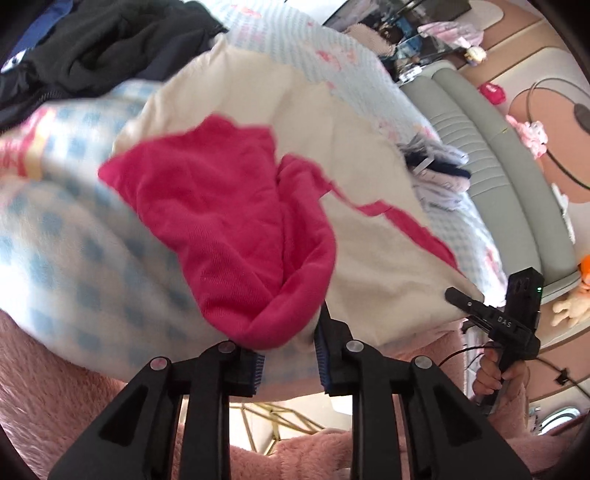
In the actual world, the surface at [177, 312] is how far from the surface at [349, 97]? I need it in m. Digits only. 0.644
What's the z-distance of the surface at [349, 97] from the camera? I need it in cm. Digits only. 51.9
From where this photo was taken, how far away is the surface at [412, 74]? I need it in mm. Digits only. 1038
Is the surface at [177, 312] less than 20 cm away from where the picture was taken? yes
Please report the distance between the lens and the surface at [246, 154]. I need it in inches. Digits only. 6.3
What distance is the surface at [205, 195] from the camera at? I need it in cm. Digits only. 12.6
